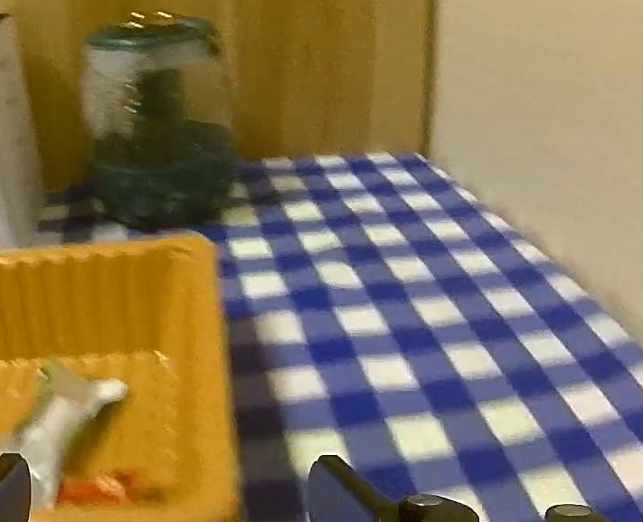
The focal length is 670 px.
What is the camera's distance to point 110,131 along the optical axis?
0.50m

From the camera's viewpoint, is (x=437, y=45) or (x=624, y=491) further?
(x=437, y=45)

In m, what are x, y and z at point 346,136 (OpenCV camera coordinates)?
(0.029, -0.128, 0.693)

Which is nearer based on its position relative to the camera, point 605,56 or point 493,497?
point 493,497

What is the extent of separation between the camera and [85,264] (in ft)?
1.24

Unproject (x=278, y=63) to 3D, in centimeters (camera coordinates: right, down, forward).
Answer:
(-3.6, -19.0, 63.6)

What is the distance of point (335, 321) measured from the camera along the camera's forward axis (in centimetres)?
44.1

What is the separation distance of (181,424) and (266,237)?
236 millimetres

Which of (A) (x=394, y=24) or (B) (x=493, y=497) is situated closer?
(B) (x=493, y=497)

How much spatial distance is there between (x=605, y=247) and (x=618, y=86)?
11.5cm

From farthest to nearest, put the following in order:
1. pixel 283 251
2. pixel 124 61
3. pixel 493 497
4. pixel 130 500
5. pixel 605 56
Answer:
pixel 283 251
pixel 124 61
pixel 605 56
pixel 493 497
pixel 130 500

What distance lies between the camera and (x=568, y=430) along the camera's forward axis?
1.163 ft

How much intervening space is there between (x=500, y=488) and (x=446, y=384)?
83 mm

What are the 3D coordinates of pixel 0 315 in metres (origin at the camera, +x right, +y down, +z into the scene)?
(-0.193, 0.032, 0.377)

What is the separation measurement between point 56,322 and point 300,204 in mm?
270

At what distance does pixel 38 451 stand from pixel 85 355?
10.8 cm

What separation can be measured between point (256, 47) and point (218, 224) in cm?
18.6

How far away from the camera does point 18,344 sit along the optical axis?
383mm

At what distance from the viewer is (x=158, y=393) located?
14.49 inches

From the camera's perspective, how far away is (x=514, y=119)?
0.56 meters

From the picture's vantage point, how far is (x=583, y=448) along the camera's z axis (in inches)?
13.40

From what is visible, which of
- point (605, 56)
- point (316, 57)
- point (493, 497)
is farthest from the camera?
point (316, 57)

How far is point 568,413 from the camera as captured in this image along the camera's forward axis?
365mm
